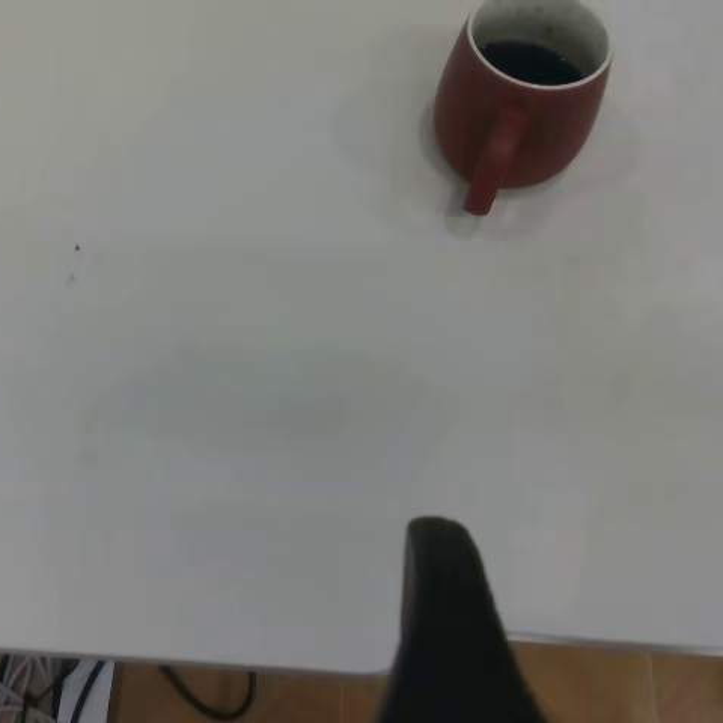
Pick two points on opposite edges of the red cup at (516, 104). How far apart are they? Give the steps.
Real size ≈ 9.2 cm
Edge pixels: (441, 79), (590, 129)
Size in pixels = √((590 - 441)² + (129 - 79)²) = 157 px
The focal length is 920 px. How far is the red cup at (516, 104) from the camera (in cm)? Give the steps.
Depth = focal length · real size / size in pixels = 920 · 9.2 / 157 = 53.9 cm
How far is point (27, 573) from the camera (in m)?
0.472
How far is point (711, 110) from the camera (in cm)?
60.7
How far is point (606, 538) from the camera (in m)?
0.482
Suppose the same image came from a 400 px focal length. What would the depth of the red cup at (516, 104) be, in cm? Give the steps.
Depth = focal length · real size / size in pixels = 400 · 9.2 / 157 = 23.4 cm
